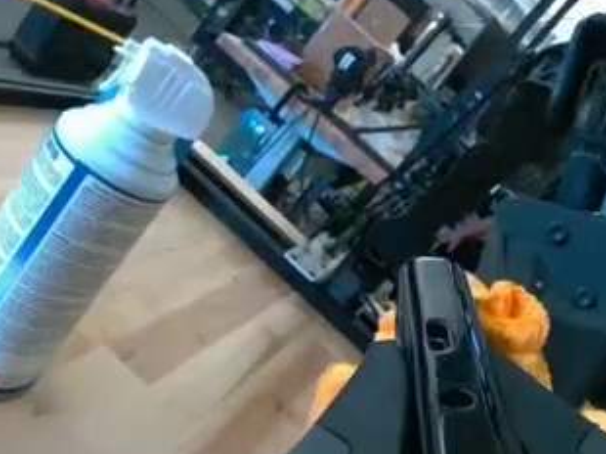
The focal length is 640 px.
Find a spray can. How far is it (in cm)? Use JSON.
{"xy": [81, 208], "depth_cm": 30.6}
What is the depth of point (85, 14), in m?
2.562
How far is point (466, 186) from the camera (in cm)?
60.7
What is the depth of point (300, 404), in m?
0.580
